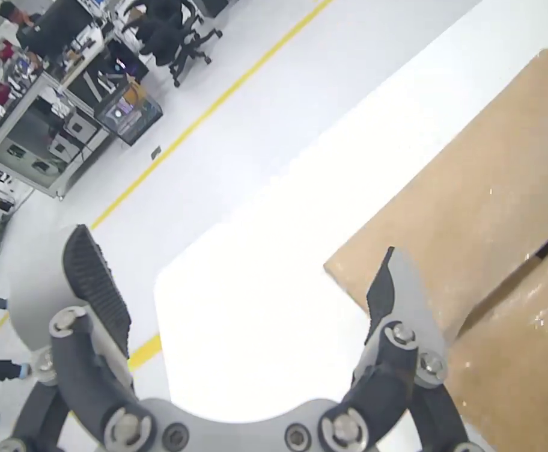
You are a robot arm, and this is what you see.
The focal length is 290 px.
What distance separates the point at column 407, row 8 from the camera? Measure in inches. Roughly is fine. about 66 in
Could you tell me how far apart the point at column 369, row 112 and the point at column 113, row 82 really are? Measure in inches. Roughly is fine. about 121 in
Estimate, in the real 3D scene, the distance from the point at column 40, row 353 to the point at column 62, row 211. Measure in inches. Roughly is fine. about 146 in
Looking at this photo, what's the depth of the point at column 306, row 183? Measure in inches. Roughly is fine. about 23 in
Compute the depth of the point at column 62, row 211 in camera coordinates. Measure in inches. Roughly is fine. about 116 in
